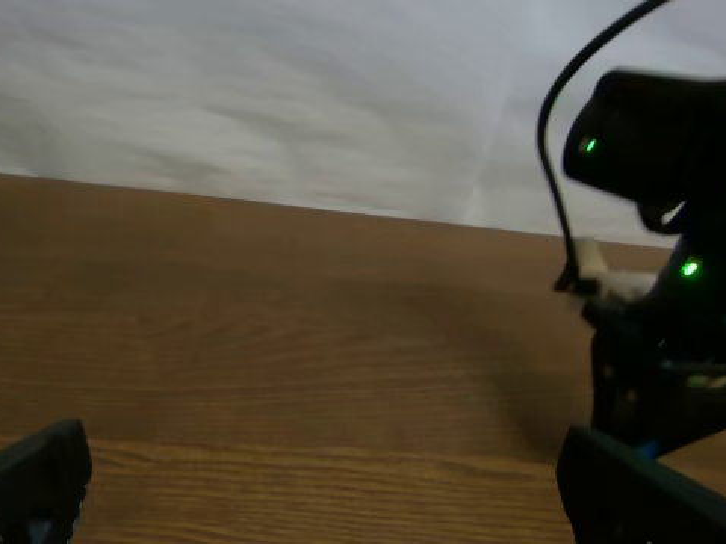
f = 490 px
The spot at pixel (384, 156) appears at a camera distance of 61.6cm.
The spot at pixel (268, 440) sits 30.3cm from the camera.
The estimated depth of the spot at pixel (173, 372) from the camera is 33.6cm.
